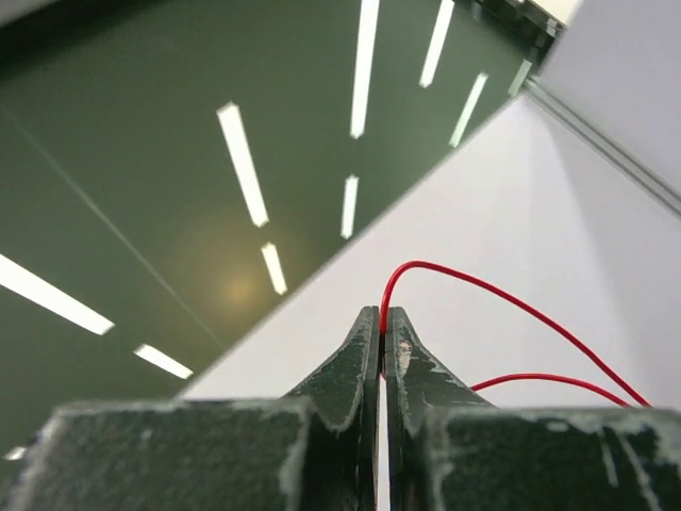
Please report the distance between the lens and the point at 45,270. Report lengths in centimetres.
114.1 cm
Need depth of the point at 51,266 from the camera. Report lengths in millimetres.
1146 mm
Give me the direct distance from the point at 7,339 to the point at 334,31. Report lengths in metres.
1.266 m
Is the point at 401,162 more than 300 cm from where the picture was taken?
No
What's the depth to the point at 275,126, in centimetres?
138.5 cm
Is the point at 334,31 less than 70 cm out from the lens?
No
